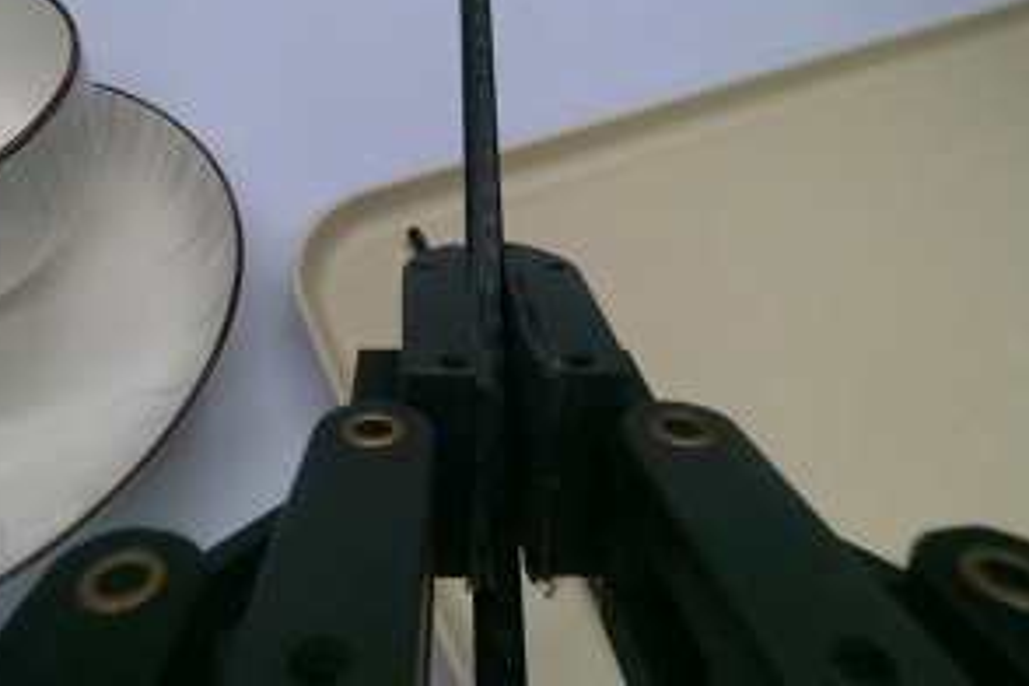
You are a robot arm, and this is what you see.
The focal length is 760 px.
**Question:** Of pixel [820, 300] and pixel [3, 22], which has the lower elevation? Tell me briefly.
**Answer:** It's pixel [820, 300].

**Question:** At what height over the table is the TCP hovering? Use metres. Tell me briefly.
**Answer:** The tips are 0.093 metres up.

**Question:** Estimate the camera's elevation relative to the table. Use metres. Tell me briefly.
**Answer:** It's 0.186 metres up.

